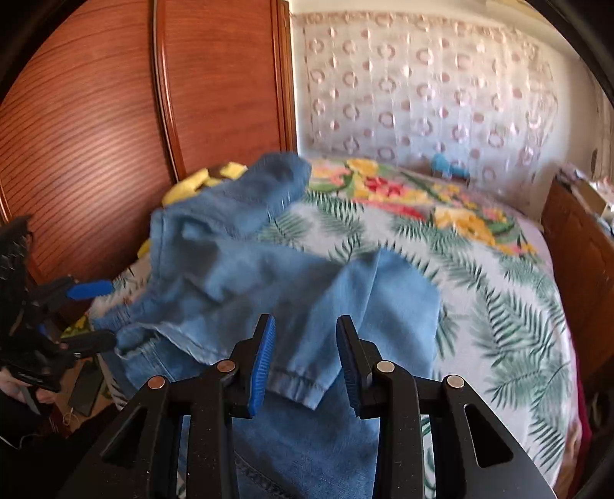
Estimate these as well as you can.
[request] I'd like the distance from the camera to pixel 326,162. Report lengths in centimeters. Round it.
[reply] It's 137 cm away.
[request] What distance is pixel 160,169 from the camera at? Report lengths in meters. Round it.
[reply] Depth: 0.72 m.
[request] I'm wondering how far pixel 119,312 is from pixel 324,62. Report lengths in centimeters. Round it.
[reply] Straight line: 225 cm.
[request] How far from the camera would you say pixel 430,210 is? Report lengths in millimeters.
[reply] I'd say 989 mm.
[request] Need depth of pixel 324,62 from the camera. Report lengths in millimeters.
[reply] 1543 mm, roughly.
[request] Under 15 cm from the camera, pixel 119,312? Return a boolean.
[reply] False
